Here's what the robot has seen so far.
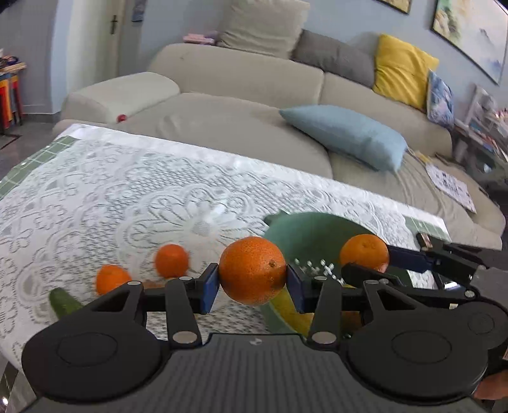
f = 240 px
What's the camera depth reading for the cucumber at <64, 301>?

approximately 6.9 inches

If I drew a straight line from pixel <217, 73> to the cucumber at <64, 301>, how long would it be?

approximately 49.1 inches

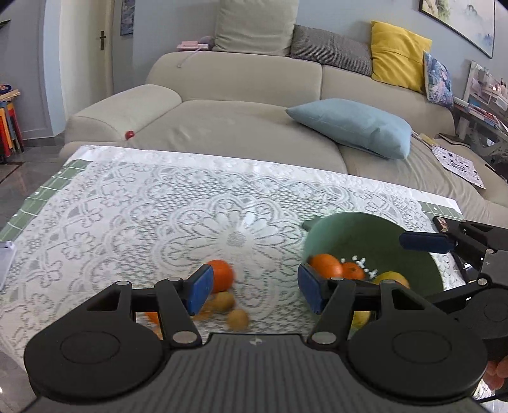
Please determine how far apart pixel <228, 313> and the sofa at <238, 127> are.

approximately 24.8 inches

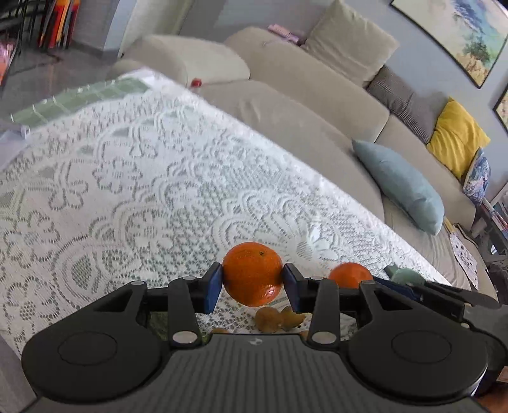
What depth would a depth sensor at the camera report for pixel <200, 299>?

approximately 4.0 inches

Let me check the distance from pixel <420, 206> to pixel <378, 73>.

approximately 34.6 inches

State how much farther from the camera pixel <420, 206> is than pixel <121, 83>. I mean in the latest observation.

approximately 9.0 inches

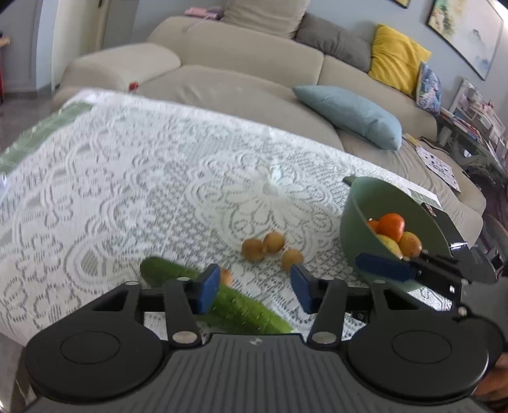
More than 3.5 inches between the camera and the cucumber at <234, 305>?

yes

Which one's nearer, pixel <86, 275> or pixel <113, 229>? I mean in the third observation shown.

pixel <86, 275>

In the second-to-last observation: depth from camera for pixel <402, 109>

approximately 41.4 inches

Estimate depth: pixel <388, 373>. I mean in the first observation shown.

approximately 1.6 inches

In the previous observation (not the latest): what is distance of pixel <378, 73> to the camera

approximately 41.3 inches

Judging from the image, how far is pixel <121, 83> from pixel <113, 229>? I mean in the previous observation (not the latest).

approximately 16.3 inches

